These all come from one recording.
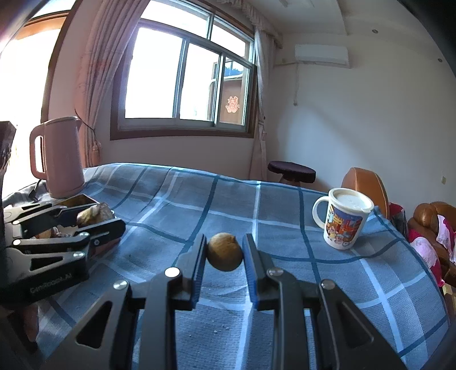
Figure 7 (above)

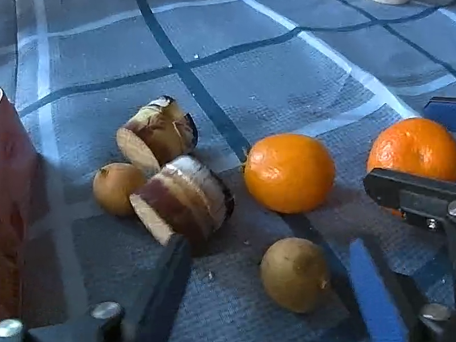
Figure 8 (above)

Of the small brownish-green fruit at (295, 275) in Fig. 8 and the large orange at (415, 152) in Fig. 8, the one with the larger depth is the large orange.
